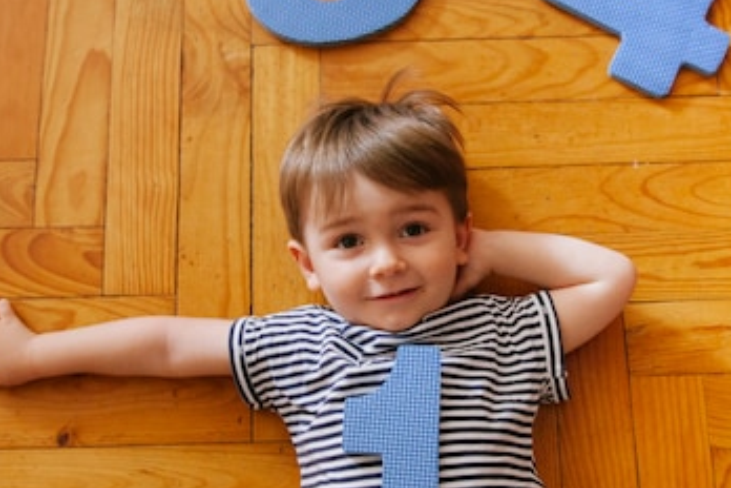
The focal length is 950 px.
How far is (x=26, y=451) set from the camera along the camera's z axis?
3.32 feet

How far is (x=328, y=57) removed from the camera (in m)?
1.15

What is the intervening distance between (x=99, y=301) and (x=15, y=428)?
16 centimetres

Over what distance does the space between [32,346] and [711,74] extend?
0.84m

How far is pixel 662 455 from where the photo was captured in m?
1.01

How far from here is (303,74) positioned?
3.74 feet

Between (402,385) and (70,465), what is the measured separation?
1.24 feet

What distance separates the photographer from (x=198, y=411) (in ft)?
3.35

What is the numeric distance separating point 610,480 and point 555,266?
9.2 inches

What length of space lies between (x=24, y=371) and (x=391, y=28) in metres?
0.58

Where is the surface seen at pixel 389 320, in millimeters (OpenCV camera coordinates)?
(24, 75, 924)

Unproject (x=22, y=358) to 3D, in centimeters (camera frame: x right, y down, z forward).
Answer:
(-37, 12, 101)

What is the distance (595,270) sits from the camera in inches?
38.8

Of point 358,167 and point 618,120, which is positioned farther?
point 618,120

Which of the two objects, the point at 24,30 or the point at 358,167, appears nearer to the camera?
the point at 358,167

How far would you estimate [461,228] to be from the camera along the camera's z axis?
3.19 ft

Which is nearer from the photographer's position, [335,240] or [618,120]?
[335,240]

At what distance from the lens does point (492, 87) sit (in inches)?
44.7

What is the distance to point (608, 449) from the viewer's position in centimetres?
101

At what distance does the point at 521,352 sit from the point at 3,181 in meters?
0.63

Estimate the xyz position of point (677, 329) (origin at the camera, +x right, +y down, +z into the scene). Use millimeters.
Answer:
(344, 94, 1047)
